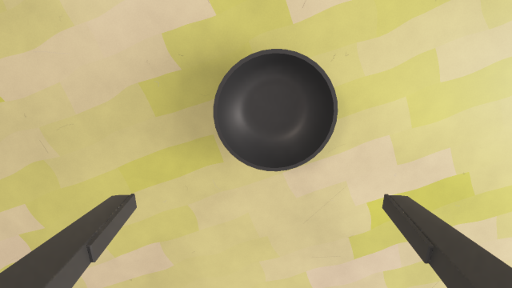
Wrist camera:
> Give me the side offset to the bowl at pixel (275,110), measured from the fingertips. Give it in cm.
Right: 1.4 centimeters.
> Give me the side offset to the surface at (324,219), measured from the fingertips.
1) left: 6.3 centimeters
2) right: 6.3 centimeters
2
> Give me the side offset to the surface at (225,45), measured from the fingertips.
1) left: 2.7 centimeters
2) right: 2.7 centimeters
1
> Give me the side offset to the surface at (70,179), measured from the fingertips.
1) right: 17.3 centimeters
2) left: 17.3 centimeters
2
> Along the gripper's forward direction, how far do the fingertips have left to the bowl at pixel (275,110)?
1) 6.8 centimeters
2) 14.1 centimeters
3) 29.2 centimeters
2
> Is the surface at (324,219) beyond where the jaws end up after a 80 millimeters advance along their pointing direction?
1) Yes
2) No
1
